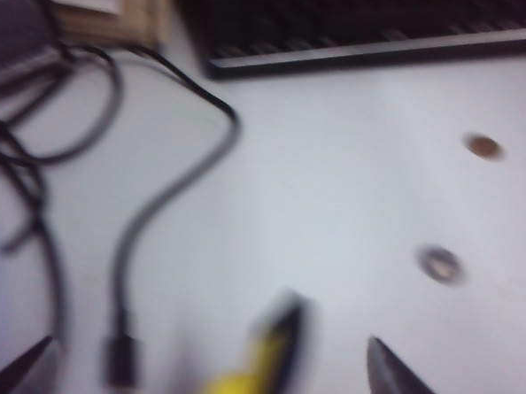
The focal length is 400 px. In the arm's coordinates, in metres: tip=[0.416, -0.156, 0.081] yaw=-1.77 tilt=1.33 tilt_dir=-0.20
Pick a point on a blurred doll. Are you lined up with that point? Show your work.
Blurred doll: at (266, 354)
Spot straight below the gripper: (212, 367)
Error right in the image ≈ 0.014 m
Error up in the image ≈ -0.001 m
Image right, in the arm's axes = (cos(yaw), sin(yaw)) = (cos(-1.77), sin(-1.77)) = (-0.198, -0.980)
Image up, in the arm's axes = (-sin(yaw), cos(yaw)) = (0.980, -0.198)
Move = error right × image right + error up × image up = 0.014 × (-0.198, -0.980) + (-0.001) × (0.980, -0.198) = (-0.004, -0.014) m
Goal = tip + move = (0.416, -0.156) + (-0.004, -0.014) = (0.412, -0.170) m
Distance to move = √((-0.004)² + (-0.014)²) = 0.015 m
Lined up (within 0.02 m)? 0.015 < 0.02, so yes
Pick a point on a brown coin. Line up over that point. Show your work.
Brown coin: at (483, 145)
Spot straight below the gripper: (212, 367)
Error right in the image ≈ 0.148 m
Error up in the image ≈ 0.151 m
Image right, in the arm's axes = (cos(yaw), sin(yaw)) = (cos(-1.77), sin(-1.77)) = (-0.198, -0.980)
Image up, in the arm's axes = (-sin(yaw), cos(yaw)) = (0.980, -0.198)
Move = error right × image right + error up × image up = 0.148 × (-0.198, -0.980) + 0.151 × (0.980, -0.198) = (0.119, -0.175) m
Goal = tip + move = (0.416, -0.156) + (0.119, -0.175) = (0.535, -0.331) m
Distance to move = √(0.119² + (-0.175)²) = 0.212 m
Already lined up (within 0.02 m)? 0.212 ≥ 0.02, so no
